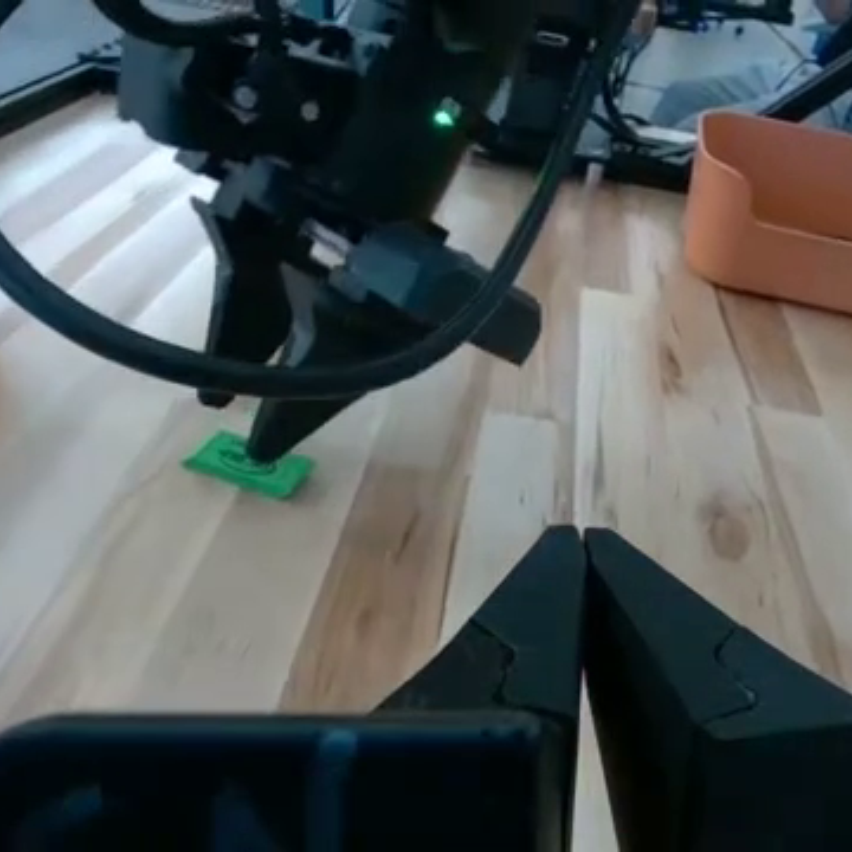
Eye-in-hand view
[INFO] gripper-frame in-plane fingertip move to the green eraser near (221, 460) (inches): left 5.1, down 2.3
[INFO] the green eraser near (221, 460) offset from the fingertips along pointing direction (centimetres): 18.3
